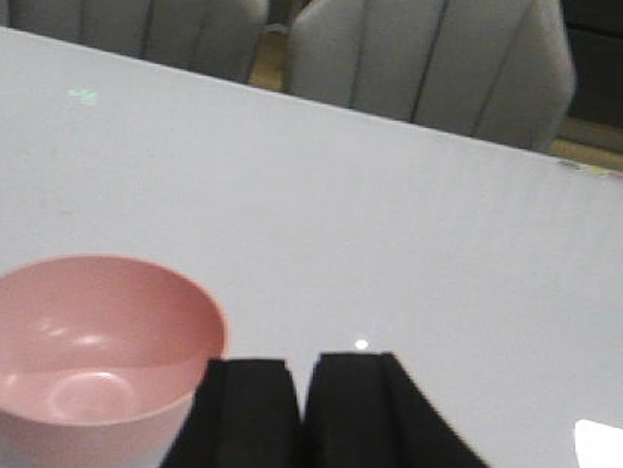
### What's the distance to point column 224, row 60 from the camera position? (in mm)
1303 millimetres

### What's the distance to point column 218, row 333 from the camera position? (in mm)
383 millimetres

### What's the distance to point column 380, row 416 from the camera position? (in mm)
97 millimetres

